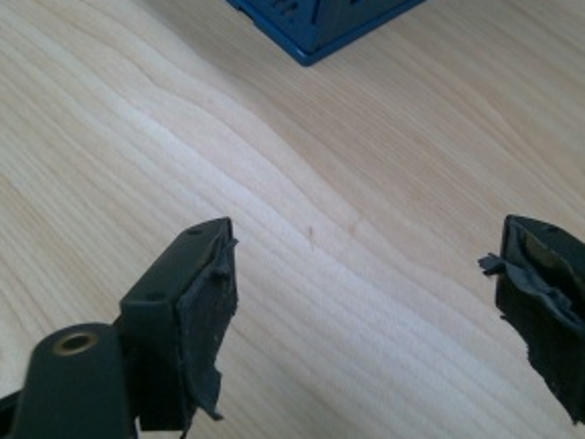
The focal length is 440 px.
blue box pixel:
column 328, row 13
